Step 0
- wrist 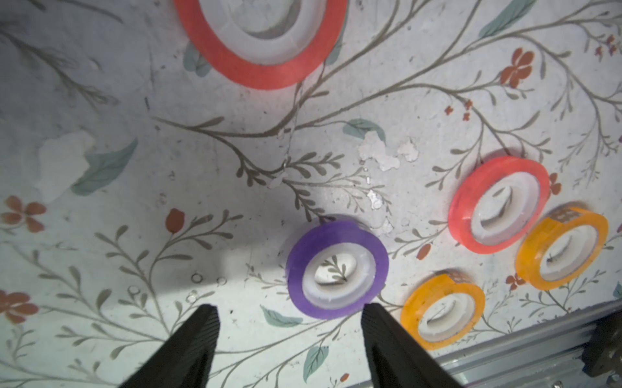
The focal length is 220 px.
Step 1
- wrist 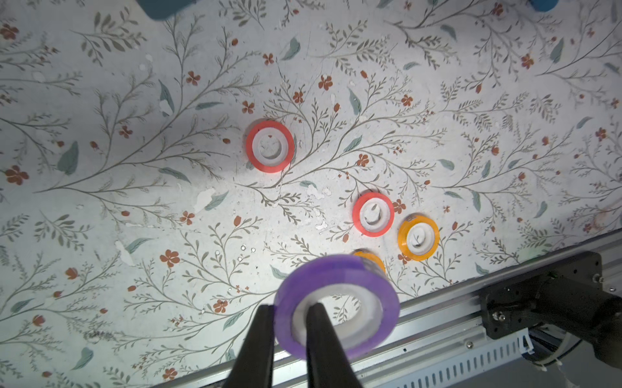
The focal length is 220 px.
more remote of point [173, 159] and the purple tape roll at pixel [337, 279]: point [173, 159]
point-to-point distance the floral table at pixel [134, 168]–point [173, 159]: 0.040 m
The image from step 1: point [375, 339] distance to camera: 0.092 m
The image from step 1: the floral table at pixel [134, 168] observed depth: 0.231 m
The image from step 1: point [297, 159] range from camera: 0.254 m
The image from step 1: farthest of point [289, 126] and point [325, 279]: point [289, 126]
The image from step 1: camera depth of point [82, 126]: 0.221 m
